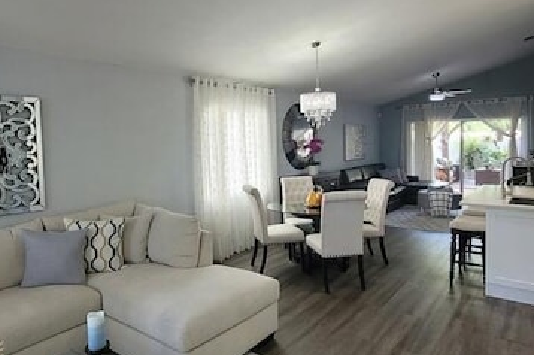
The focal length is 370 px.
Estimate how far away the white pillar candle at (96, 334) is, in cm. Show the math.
Edges: (94, 311), (97, 352)
Real size ≈ 18.4 cm
Size in pixels = √((97 - 94)² + (352 - 311)²) = 41 px
Distance = focal length · real size / size in pixels = 370 · 18.4 / 41 = 166.0 cm
